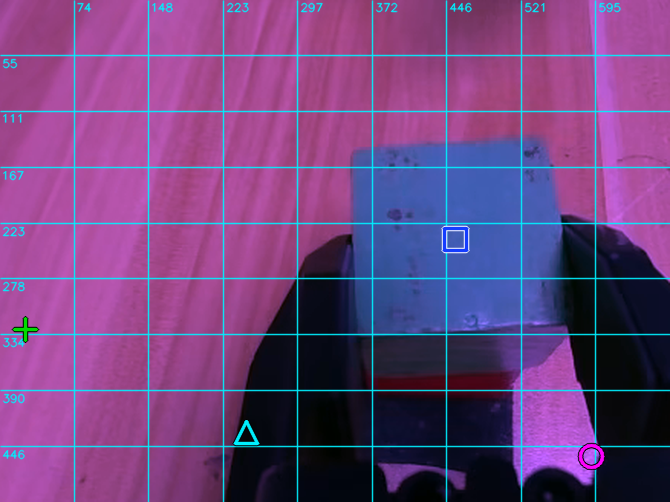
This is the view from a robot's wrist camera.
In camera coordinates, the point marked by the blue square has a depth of 11.0 centimetres.
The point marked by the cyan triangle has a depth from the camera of 8.3 centimetres.
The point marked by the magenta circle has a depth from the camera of 16.6 centimetres.
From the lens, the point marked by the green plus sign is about 19.8 centimetres away.
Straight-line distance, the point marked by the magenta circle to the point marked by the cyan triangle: 12.2 centimetres.
